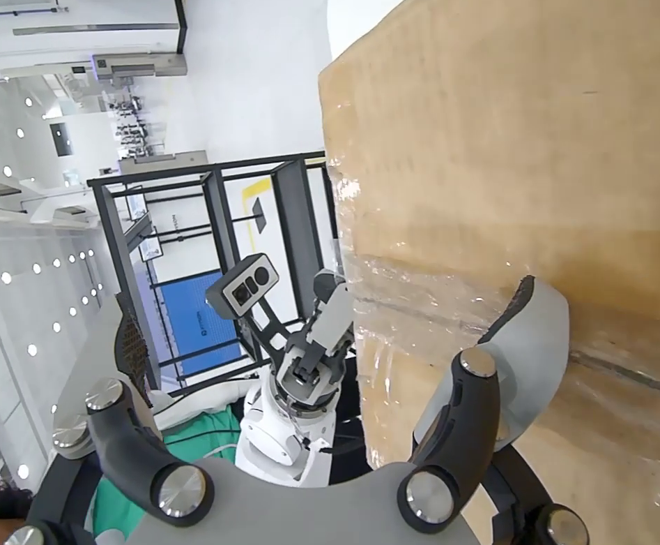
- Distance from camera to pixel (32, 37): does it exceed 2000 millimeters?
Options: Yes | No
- Yes
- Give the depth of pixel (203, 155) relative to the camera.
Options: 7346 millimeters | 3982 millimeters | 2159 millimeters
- 3982 millimeters
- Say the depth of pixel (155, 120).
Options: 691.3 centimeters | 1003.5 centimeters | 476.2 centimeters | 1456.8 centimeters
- 476.2 centimeters
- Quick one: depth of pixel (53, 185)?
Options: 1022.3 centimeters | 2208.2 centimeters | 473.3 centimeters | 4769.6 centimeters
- 473.3 centimeters
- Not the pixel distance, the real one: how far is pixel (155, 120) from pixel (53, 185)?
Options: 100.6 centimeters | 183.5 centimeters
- 183.5 centimeters
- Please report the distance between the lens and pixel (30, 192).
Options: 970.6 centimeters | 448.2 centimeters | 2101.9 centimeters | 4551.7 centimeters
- 448.2 centimeters
